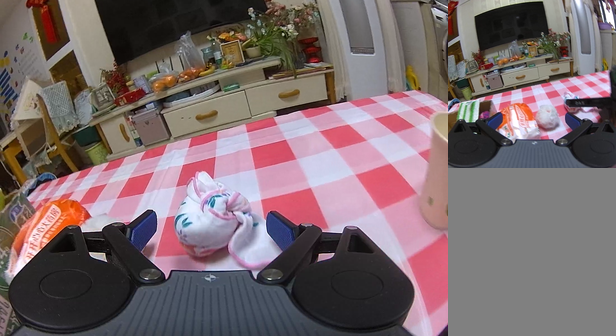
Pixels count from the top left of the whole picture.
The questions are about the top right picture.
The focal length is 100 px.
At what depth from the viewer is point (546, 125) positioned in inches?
8.84

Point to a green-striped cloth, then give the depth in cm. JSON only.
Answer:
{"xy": [468, 110], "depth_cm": 20.0}

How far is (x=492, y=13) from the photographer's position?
45.45 inches

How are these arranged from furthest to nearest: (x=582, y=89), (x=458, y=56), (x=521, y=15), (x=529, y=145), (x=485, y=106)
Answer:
(x=458, y=56) → (x=521, y=15) → (x=582, y=89) → (x=485, y=106) → (x=529, y=145)

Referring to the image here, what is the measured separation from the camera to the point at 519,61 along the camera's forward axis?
4.254ft

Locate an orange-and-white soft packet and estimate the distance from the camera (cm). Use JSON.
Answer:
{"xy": [519, 123], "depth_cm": 19.9}

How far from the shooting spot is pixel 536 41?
149.2 cm

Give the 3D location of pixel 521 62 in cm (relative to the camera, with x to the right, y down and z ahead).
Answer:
(-14.8, -29.8, 130.4)

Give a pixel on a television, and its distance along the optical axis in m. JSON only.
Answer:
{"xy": [511, 24], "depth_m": 1.288}

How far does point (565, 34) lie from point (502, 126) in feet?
5.16

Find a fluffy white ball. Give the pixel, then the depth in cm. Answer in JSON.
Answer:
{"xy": [547, 118], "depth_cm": 22.7}

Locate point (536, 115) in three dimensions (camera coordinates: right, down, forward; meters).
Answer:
(0.012, 0.083, 0.243)

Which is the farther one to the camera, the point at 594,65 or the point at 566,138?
the point at 594,65

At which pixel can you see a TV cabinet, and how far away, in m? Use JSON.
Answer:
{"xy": [522, 72], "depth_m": 1.344}

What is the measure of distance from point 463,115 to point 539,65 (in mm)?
1256

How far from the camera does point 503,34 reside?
1336 mm

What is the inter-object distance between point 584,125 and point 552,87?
39.1 cm

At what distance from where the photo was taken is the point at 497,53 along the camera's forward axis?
147.4 centimetres

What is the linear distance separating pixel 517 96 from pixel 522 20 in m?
1.36

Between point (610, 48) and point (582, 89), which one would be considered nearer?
point (582, 89)

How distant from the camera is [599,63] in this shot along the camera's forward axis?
123.6cm

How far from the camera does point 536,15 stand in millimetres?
1266
